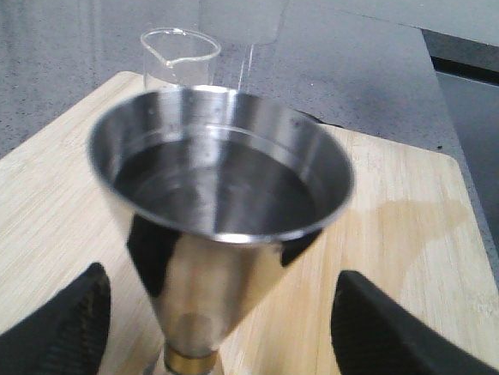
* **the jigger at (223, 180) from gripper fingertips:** 1.6 in.
